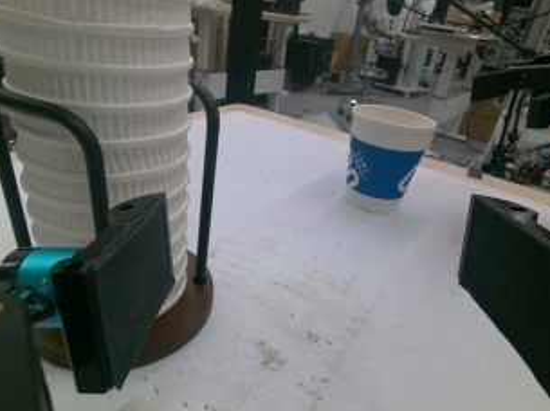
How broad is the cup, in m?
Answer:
0.062 meters
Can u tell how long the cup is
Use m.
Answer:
0.110 meters
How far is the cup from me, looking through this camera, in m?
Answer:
0.344 meters
